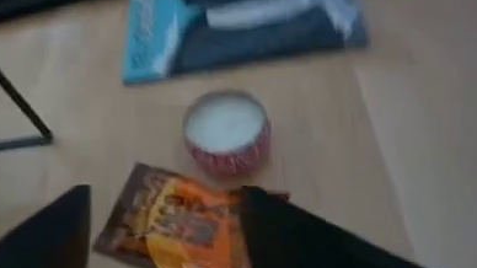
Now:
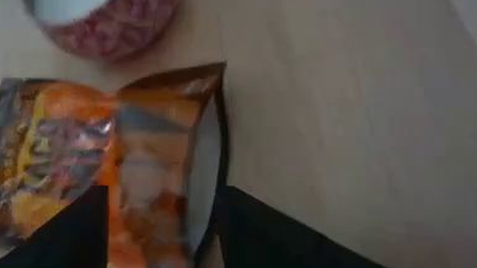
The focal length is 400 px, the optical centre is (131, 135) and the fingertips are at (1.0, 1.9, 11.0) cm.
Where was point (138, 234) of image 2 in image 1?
out of view
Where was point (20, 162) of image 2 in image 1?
[151, 215]
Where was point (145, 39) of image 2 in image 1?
[245, 169]
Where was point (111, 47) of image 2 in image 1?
[227, 168]
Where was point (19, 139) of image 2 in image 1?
[150, 202]
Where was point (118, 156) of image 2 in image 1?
[227, 227]
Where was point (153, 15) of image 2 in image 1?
[254, 159]
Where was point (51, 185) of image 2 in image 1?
[177, 233]
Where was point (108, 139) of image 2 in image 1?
[223, 217]
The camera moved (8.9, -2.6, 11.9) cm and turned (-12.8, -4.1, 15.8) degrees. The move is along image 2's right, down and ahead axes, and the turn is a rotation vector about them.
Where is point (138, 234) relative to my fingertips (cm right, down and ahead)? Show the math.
Match in image 1: out of view, so can't triangulate
Depth by eye ≈ 12.2 cm
Right of the camera = (x - centre x) × depth / focal length = (138 - 131) × 12.2 / 400 = 0.2 cm
Down from the camera = (y - centre y) × depth / focal length = (234 - 135) × 12.2 / 400 = 3.0 cm
From the fingertips = (right, down, depth) - fingertips = (0.2, 3.0, 12.2) - (1.0, 1.9, 11.0) = (-0.8, 1.1, 1.2) cm
If I closed now, would that point be between the fingertips? maybe
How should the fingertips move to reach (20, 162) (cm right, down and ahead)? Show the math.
Match in image 1: (151, 215)
Lens distortion: small
Corrected for the turn = (151, 215) rotated by (12.8, 4.1, -15.8) degrees = (188, 114)
Shift in x = 188 - 20 = 168 px
Pixels from centre = 188 - 131 = 57 px
Depth = (focal length × move right - pixels from centre × move ahead) / shift = (400 × 8.9 - 57 × 11.9) / 168 = (3560 - 678.3) / 168 = 2881.7 / 168 = 17.2 cm
Right of the camera = (x - centre x) × depth / focal length = (20 - 131) × 17.2 / 400 = -4.8 cm
Down from the camera = (y - centre y) × depth / focal length = (162 - 135) × 17.2 / 400 = 1.2 cm
From the fingertips = (right, down, depth) - fingertips = (-4.8, 1.2, 17.2) - (1.0, 1.9, 11.0) = (-5.8, -0.7, 6.2) cm
If I closed now, would that point be between the fingertips? no
